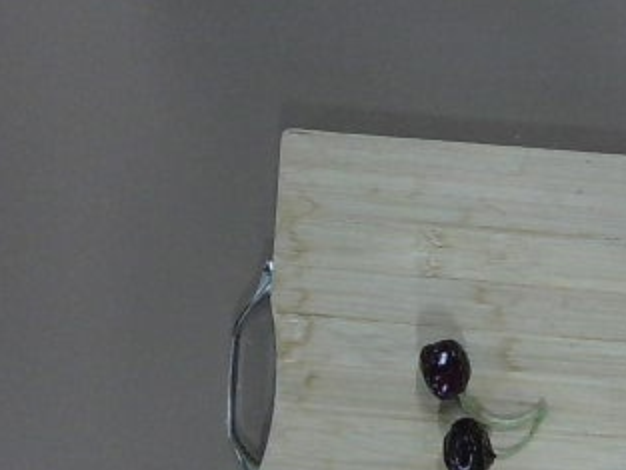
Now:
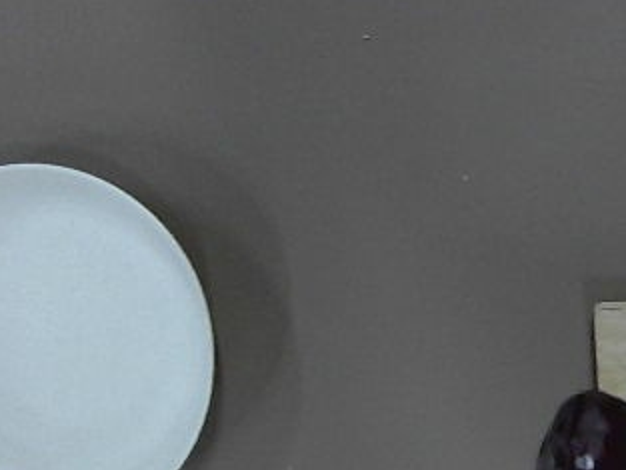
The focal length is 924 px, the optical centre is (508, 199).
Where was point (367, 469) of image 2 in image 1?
[9, 283]
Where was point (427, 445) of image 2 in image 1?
[80, 264]
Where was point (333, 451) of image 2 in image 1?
out of view
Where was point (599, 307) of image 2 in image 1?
[288, 130]
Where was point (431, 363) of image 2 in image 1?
[96, 172]
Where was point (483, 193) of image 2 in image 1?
out of view
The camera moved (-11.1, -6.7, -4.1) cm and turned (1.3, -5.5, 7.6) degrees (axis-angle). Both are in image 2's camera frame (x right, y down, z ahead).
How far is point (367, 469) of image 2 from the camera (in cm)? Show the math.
Same point in image 1: (9, 283)
Lens distortion: small
With the camera's turn undone = (9, 283) rotated by (-1.3, 5.5, -7.6) degrees = (133, 357)
Disparity in x = 133 − 367 = -234 px
Pixels from centre = 133 − 508 = -375 px
Depth = (focal length × move right − pixels from centre × move ahead) ÷ disparity = (924 × (-11.1) − (-375) × (-4.1)) ÷ (-234) = (-10256.4 − 1537.5) ÷ (-234) = -11793.9 ÷ (-234) = 50.4 cm
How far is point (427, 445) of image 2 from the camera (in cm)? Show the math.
Same point in image 1: (80, 264)
Lens distortion: small
With the camera's turn undone = (80, 264) rotated by (-1.3, 5.5, -7.6) degrees = (195, 331)
Disparity in x = 195 − 427 = -232 px
Pixels from centre = 195 − 508 = -313 px
Depth = (focal length × move right − pixels from centre × move ahead) ÷ disparity = (924 × (-11.1) − (-313) × (-4.1)) ÷ (-232) = (-10256.4 − 1283.3) ÷ (-232) = -11539.7 ÷ (-232) = 49.7 cm
